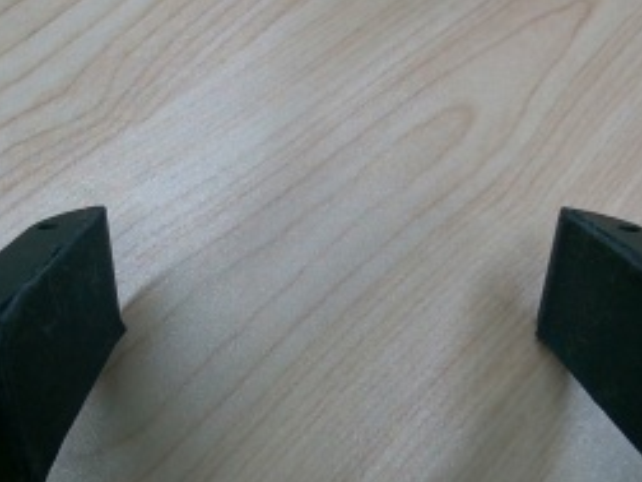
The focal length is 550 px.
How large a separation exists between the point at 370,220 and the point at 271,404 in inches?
1.60

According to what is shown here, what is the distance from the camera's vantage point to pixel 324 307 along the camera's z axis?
103 mm

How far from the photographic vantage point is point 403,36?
0.437 feet

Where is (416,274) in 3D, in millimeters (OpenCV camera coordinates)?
(18, 6, 107)

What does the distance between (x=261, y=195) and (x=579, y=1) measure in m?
0.096

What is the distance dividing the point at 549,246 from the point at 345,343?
1.79 inches

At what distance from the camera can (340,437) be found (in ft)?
0.305

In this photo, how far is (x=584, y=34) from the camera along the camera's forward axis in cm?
13.7

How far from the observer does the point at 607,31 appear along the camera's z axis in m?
0.138

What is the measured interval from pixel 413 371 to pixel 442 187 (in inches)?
1.54

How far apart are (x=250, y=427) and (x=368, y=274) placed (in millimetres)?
36

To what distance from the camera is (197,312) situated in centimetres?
10.1

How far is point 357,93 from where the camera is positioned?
125mm

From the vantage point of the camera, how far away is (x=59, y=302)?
68mm

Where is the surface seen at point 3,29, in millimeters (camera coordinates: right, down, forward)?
(-75, -50, 129)

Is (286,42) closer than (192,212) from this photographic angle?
No

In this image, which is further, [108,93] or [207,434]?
[108,93]

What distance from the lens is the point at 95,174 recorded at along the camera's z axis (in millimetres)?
113

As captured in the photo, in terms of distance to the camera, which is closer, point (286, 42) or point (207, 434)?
point (207, 434)

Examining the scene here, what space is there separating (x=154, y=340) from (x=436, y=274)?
5.4cm

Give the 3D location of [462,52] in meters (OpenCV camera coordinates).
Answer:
(0.033, -0.044, 0.132)
